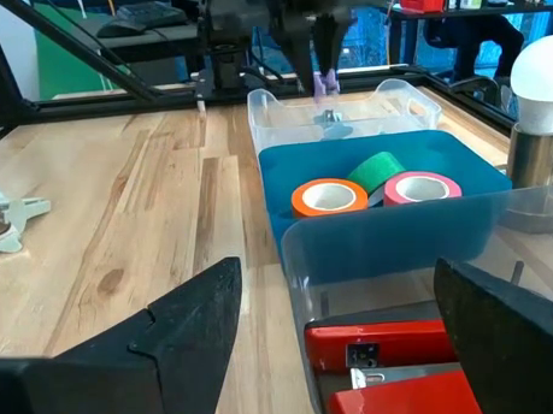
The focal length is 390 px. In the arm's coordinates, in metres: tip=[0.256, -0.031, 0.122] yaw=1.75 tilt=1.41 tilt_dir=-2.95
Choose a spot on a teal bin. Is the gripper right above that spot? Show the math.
Teal bin: pixel (396, 246)
Spot straight below the gripper: below the picture
Error right in the picture ≈ 0.047 m
Error up in the picture ≈ 0.142 m
Picture right, in the arm's axes = (cos(yaw), sin(yaw)) = (cos(1.75), sin(1.75)) = (-0.178, 0.984)
Picture up, in the arm's axes = (-sin(yaw), cos(yaw)) = (-0.984, -0.178)
Move = error right × picture right + error up × picture up = 0.047 × (-0.178, 0.984) + 0.142 × (-0.984, -0.178) = (-0.148, 0.021) m
Goal = tip + move = (0.256, -0.031) + (-0.148, 0.021) = (0.108, -0.010) m
Distance to move = √((-0.148)² + 0.021²) = 0.149 m
Lined up (within 0.02 m)? 0.149 ≥ 0.02, so no
